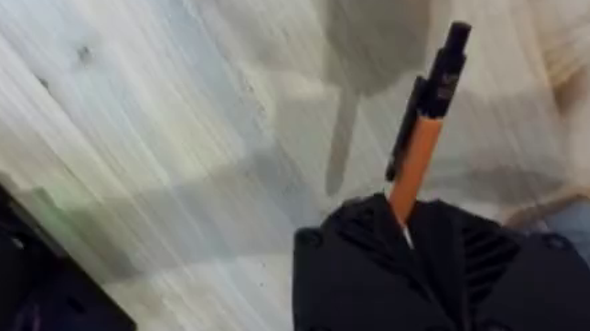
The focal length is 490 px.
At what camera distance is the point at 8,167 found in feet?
0.873

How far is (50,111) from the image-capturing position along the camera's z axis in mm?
252

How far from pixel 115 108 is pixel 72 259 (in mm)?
107

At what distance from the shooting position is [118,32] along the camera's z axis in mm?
235

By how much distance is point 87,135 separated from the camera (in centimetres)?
25.9

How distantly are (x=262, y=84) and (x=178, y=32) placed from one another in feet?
0.158

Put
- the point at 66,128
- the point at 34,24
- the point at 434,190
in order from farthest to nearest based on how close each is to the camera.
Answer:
1. the point at 434,190
2. the point at 66,128
3. the point at 34,24

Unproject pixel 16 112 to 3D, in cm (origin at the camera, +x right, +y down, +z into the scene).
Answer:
(-14.5, -2.7, 25.2)

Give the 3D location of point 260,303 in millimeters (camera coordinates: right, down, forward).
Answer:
(-23, 92, 320)

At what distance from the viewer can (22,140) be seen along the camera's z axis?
0.851 feet

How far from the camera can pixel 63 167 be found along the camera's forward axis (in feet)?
0.878

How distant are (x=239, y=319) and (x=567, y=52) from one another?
0.250 m

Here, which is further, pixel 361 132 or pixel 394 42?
pixel 361 132

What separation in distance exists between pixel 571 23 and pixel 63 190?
28.3cm

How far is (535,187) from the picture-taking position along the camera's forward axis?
0.287 metres

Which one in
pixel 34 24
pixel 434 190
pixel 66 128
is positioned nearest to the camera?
pixel 34 24

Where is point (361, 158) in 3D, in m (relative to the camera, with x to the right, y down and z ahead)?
(0.037, -0.004, 0.273)

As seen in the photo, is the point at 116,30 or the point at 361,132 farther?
the point at 361,132

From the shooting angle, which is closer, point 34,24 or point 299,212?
point 34,24

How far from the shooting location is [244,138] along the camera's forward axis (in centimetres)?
26.4

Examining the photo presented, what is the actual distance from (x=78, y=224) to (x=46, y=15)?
121 millimetres

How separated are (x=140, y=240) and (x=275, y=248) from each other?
82mm

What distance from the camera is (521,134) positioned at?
0.270 m
